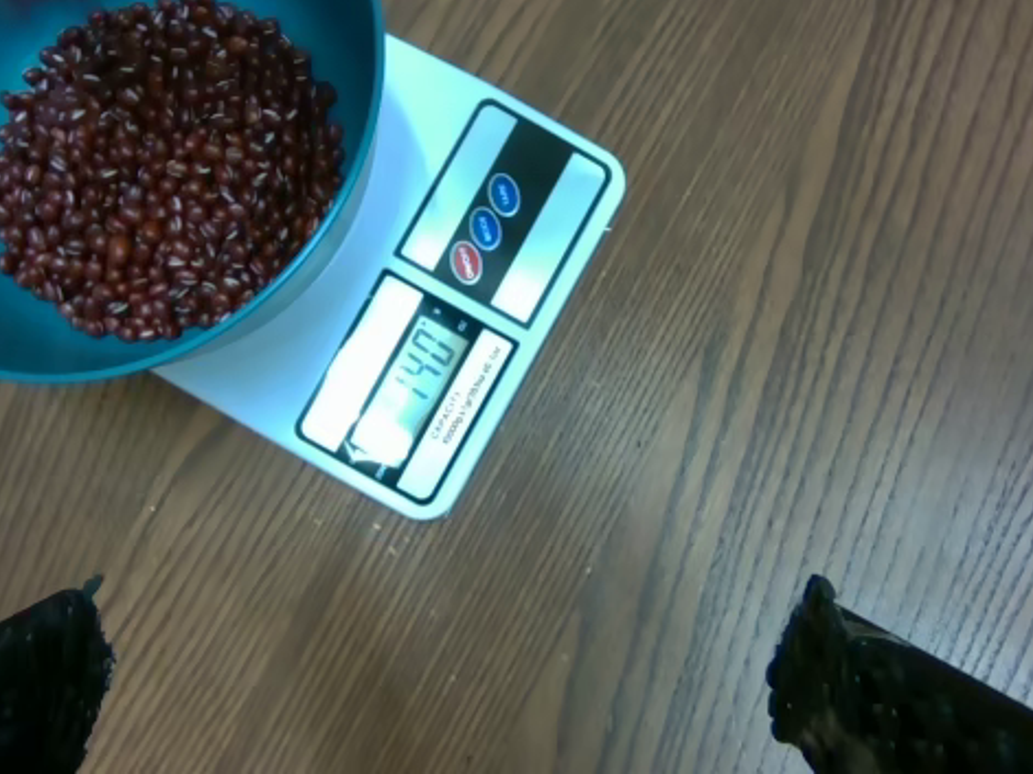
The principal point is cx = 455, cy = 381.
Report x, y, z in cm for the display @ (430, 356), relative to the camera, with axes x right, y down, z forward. (-0.9, -0.9, 25.4)
